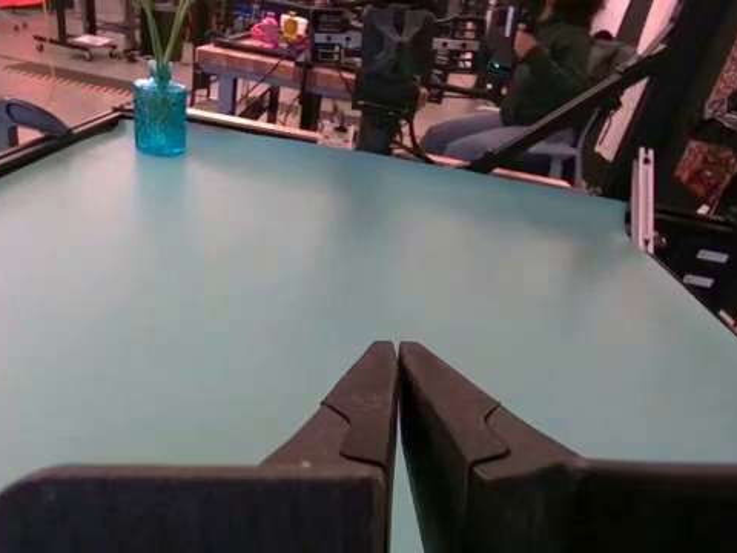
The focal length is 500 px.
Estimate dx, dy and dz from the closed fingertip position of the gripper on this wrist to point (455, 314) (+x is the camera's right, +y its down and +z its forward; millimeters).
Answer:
(65, 11, 307)

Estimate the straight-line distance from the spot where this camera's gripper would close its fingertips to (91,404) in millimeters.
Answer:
222

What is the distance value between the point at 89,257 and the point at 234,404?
0.653 ft

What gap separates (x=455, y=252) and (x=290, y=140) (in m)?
0.372

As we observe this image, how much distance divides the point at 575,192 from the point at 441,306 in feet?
1.448

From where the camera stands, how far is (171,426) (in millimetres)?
260

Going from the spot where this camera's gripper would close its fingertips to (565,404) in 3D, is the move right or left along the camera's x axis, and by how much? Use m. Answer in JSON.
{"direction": "right", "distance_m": 0.127}

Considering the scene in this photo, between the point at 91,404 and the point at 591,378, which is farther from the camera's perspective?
the point at 591,378

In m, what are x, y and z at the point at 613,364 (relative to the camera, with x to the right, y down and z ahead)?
(0.193, 0.070, 0.395)

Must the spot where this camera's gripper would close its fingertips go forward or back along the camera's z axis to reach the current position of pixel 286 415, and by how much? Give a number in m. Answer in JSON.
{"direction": "forward", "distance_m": 0.173}

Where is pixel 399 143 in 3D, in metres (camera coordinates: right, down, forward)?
(0.045, -0.194, 0.730)

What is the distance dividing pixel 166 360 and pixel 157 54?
0.451 m

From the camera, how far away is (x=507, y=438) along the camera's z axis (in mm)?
65

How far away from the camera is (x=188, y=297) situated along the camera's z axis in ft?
1.198

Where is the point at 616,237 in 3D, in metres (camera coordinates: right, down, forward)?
(0.324, -0.051, 0.658)

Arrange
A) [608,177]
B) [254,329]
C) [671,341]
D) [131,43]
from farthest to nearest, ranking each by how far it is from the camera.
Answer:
1. [131,43]
2. [608,177]
3. [671,341]
4. [254,329]

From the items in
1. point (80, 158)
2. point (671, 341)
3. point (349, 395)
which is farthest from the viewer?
point (80, 158)

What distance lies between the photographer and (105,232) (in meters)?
0.423

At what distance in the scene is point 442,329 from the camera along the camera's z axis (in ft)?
1.287

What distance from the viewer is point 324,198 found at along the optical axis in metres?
0.584

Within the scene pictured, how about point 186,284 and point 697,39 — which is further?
point 697,39

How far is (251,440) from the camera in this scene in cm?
26.2

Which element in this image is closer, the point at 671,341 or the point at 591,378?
the point at 591,378

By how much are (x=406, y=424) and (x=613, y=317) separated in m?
0.432

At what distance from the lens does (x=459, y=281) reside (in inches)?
18.39

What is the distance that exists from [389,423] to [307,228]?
17.72 inches

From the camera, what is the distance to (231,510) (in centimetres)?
3.4
